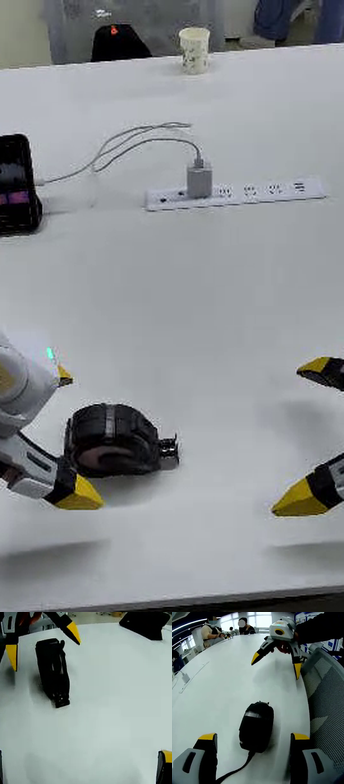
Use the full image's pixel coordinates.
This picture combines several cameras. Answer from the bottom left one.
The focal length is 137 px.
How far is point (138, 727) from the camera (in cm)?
18.2
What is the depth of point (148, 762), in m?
0.14
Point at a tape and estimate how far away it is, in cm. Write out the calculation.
Pixel: (51, 671)
Edges: (40, 674), (67, 671)
Size in the image = sqrt((67 - 40)**2 + (674 - 671)**2) = 27 px
Real size ~ 4.5 cm
Distance = focal length * real size / size in the image = 137 * 4.5 / 27 = 22.8 cm
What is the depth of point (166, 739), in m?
0.16
